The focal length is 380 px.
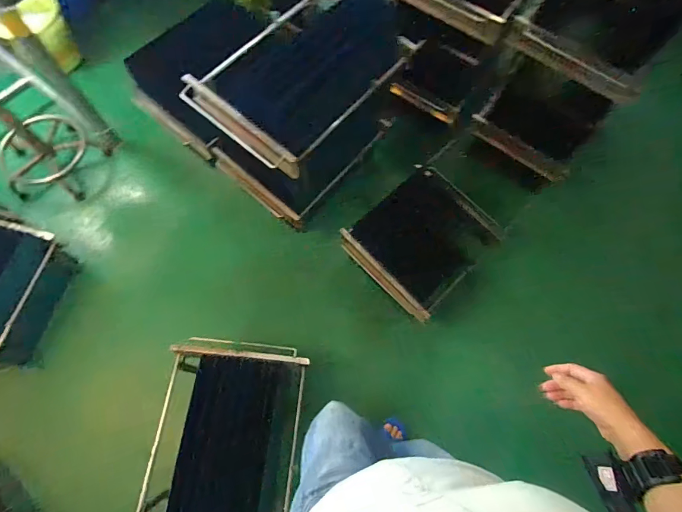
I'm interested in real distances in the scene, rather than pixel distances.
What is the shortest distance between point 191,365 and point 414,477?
93.4cm

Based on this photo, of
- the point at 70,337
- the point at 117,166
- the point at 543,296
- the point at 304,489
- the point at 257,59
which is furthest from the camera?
the point at 117,166

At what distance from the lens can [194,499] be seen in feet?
3.244

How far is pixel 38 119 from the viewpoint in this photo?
1.540 meters

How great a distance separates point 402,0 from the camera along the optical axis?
1.349 m

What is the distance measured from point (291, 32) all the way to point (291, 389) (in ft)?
3.638

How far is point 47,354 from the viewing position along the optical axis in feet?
4.573

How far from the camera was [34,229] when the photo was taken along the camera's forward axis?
4.188 ft

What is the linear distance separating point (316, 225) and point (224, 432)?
857 millimetres

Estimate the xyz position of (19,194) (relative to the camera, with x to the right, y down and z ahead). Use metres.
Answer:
(-1.302, -0.250, 1.597)

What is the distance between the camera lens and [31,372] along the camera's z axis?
1.360 meters

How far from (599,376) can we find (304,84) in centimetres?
115.7

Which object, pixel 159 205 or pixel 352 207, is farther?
pixel 159 205

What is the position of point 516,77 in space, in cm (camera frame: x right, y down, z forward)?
(57.1, -57.8, 122.9)

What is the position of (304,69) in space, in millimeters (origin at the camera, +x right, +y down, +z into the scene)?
(-117, -613, 1264)

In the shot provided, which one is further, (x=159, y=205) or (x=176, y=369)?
(x=159, y=205)

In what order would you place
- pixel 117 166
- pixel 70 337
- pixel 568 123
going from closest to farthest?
pixel 568 123
pixel 70 337
pixel 117 166

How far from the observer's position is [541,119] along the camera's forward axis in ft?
3.935

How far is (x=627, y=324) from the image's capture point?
727 mm

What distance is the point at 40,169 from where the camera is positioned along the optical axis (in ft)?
5.075

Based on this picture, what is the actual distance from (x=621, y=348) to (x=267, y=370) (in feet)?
2.943

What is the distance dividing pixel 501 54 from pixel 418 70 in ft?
1.243

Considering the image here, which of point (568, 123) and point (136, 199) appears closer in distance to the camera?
point (568, 123)
